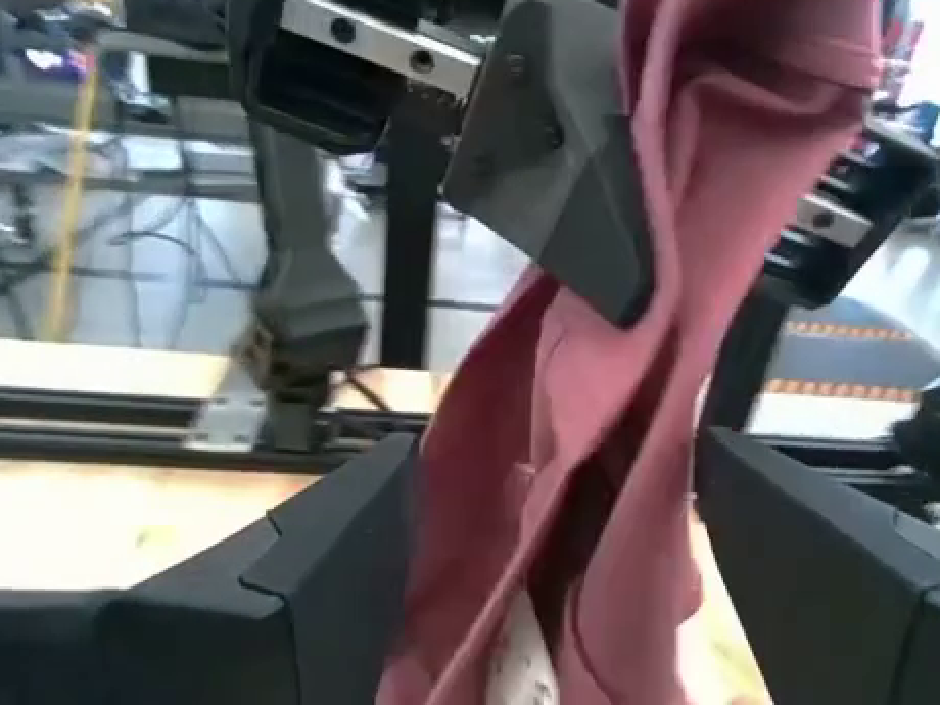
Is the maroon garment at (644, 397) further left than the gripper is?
no
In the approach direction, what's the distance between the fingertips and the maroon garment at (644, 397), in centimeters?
1.4 centimeters more.
